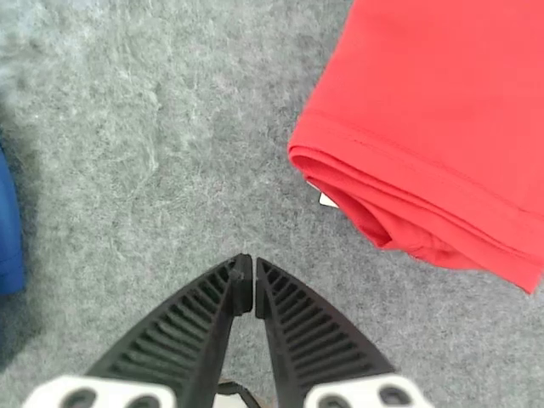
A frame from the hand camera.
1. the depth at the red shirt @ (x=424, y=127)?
approximately 16.3 cm
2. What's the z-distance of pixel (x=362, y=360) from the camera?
approximately 8.5 cm
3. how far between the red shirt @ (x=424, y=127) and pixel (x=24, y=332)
approximately 23.4 cm
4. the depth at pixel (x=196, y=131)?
approximately 22.4 cm
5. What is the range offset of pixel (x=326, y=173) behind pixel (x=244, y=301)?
approximately 3.4 cm
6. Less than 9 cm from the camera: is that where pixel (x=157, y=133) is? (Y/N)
N
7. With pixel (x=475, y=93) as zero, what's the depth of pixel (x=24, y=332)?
approximately 4.5 cm
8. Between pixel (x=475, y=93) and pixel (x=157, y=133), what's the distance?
approximately 16.5 cm
